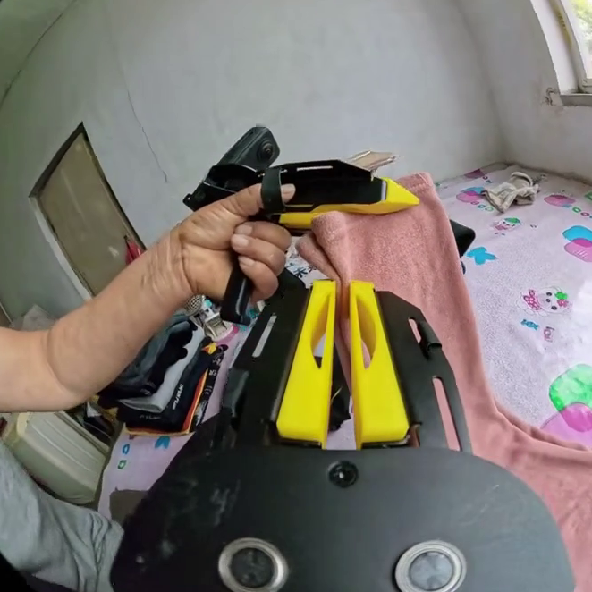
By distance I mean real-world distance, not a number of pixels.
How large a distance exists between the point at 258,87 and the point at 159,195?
0.78 meters

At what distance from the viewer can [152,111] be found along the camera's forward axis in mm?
999

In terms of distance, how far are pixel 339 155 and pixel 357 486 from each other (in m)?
1.45

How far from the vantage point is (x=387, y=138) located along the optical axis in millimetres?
1182

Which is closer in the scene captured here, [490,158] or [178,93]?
[178,93]

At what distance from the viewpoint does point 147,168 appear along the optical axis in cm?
116.4

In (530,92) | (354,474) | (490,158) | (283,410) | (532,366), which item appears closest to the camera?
(354,474)

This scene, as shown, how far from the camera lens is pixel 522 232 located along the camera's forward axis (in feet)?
2.42

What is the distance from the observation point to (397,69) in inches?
37.18

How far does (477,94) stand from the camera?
97.7 cm

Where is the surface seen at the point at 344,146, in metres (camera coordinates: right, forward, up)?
(0.243, 1.206, 0.818)

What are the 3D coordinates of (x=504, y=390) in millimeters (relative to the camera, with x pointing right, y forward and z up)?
(493, 448, -243)

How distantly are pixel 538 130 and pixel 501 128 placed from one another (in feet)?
1.06

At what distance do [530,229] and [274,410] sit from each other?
1.21 meters

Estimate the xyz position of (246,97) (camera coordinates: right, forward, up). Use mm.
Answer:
(-293, 1024, 981)

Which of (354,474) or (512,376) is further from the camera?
(512,376)

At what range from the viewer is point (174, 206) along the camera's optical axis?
130.6cm

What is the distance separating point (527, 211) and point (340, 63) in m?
1.20

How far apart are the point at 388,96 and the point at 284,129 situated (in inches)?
23.94

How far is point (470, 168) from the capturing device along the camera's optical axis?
1.28 m

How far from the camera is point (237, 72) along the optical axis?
37.18 inches

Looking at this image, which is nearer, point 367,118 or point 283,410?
point 283,410

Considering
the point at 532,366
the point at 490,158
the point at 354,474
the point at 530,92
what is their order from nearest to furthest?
the point at 354,474, the point at 532,366, the point at 530,92, the point at 490,158
